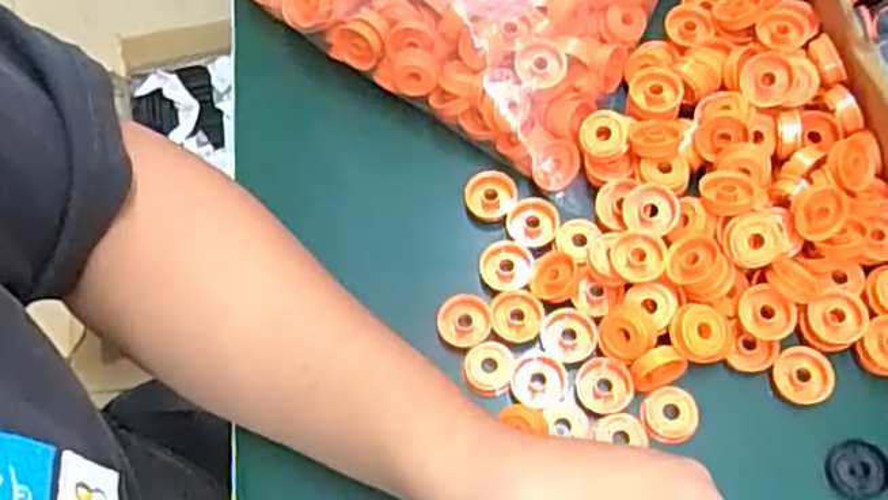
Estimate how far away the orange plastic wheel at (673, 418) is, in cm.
37.3
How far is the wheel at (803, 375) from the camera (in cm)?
37.6
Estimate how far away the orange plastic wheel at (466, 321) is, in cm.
39.6
